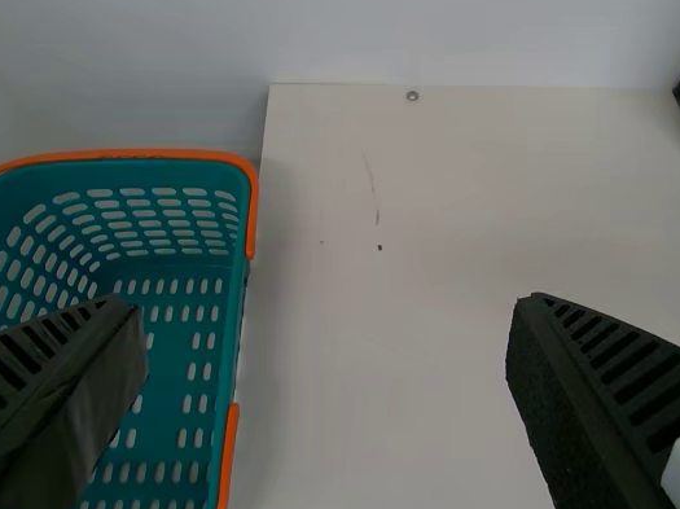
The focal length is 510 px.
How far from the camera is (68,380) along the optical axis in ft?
0.28

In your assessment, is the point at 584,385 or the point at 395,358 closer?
the point at 584,385

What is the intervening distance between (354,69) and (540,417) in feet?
1.82

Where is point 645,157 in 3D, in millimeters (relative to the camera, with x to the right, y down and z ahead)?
(340, -108, 545)

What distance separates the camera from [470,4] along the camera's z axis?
51.4cm

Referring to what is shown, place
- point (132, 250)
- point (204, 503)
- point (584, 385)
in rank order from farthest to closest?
point (132, 250) → point (204, 503) → point (584, 385)

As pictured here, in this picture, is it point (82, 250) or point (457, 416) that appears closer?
point (457, 416)

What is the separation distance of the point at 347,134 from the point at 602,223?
28.9 cm

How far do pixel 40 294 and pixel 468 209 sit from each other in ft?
1.50

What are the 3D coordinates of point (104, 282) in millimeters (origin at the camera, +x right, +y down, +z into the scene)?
(-293, 36, 639)

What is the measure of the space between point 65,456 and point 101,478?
1.797 ft

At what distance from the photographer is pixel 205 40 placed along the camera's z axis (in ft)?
1.84

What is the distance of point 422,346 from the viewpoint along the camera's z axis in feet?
1.49

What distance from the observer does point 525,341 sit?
10.1 cm

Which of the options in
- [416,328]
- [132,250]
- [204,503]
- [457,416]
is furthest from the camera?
[132,250]

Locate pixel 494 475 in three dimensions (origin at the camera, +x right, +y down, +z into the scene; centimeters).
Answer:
(12.5, 18.0, 39.9)

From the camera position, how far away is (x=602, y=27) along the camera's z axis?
529mm

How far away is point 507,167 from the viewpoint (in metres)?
0.54

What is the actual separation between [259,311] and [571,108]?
426mm

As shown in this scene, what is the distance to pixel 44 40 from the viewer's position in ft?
1.86

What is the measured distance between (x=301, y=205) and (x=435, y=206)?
5.53 inches

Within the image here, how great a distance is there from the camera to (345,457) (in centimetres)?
41.1

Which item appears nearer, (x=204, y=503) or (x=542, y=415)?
(x=542, y=415)
